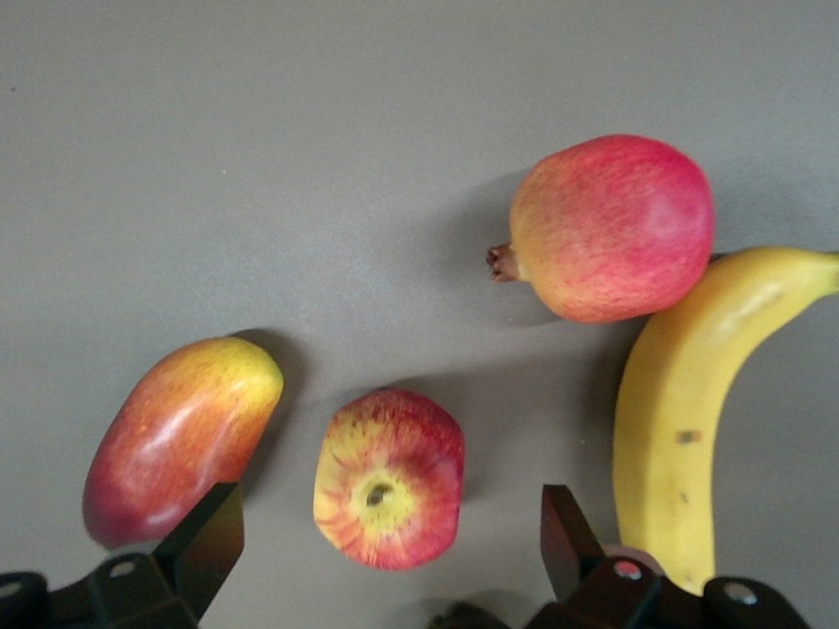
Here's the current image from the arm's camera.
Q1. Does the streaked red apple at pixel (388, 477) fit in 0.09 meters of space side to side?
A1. yes

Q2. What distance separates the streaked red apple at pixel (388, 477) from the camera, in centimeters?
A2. 20.3 centimeters

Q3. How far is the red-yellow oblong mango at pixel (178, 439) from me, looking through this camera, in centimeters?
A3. 21.9 centimeters

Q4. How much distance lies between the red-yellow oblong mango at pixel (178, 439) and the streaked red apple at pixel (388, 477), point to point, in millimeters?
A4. 94 millimeters

